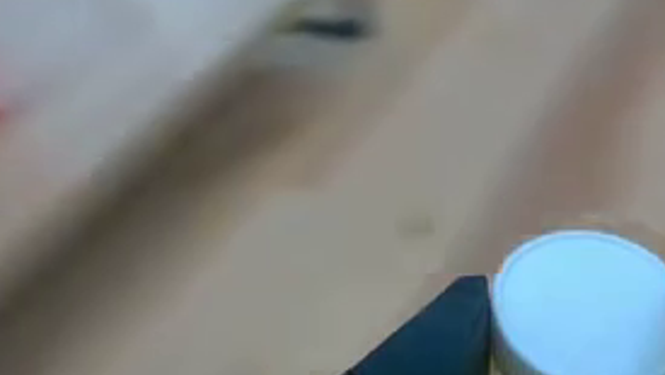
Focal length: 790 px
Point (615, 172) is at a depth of 11.5 inches.
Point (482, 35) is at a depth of 15.1 inches.
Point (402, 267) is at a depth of 11.6 inches.
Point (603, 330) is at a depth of 3.5 inches.
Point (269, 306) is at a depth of 11.8 inches.
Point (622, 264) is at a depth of 3.8 inches.
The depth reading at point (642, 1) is 14.4 inches.
